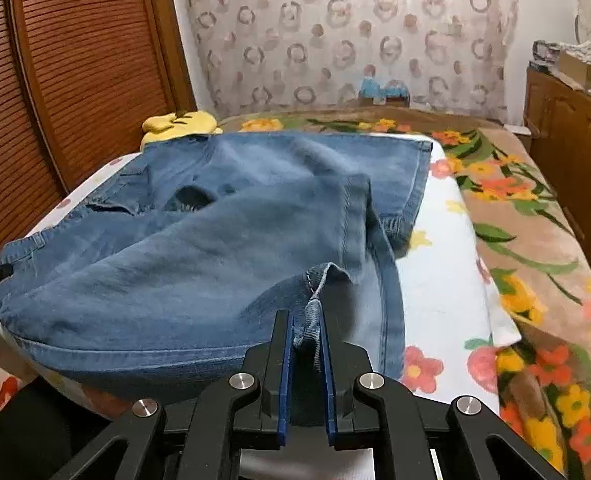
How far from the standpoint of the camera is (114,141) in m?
1.022

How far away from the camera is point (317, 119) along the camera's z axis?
55.35 inches

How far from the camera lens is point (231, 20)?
1.722m

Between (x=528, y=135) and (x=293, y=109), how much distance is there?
1.546m

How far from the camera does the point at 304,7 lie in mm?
1610

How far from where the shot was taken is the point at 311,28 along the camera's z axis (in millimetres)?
1694

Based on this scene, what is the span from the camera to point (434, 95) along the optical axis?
5.778ft

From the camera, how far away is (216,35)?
1.802m

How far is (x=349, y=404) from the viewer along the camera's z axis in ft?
0.231

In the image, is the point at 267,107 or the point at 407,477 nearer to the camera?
the point at 407,477

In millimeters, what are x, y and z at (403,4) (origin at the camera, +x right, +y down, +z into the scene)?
(632, -1396, 1459)

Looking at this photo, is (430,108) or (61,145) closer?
(61,145)

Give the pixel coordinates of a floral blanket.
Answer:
(542, 259)

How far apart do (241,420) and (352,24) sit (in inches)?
82.60

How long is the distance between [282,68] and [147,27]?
1.040 metres

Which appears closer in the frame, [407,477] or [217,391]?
[407,477]

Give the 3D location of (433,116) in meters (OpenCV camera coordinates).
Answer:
(0.639, -0.575, 1.327)

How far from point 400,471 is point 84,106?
3.947ft
